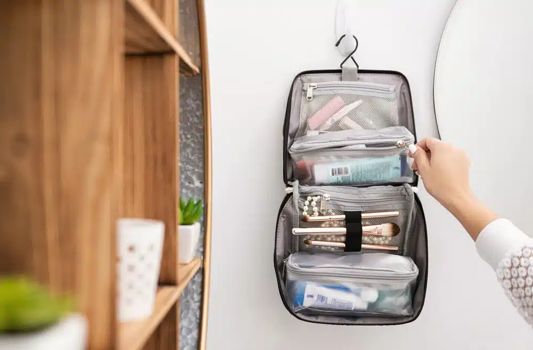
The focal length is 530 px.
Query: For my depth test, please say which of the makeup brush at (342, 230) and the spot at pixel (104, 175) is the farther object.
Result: the makeup brush at (342, 230)
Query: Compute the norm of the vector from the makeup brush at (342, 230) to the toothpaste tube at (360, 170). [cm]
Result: roughly 10.6 centimetres
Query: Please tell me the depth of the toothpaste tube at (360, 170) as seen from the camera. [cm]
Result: roughly 88.3 centimetres
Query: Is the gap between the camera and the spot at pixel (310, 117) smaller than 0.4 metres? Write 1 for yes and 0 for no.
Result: 0
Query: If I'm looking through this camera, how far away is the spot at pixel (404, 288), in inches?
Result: roughly 34.2 inches
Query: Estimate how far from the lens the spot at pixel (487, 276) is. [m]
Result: roughly 0.979 metres
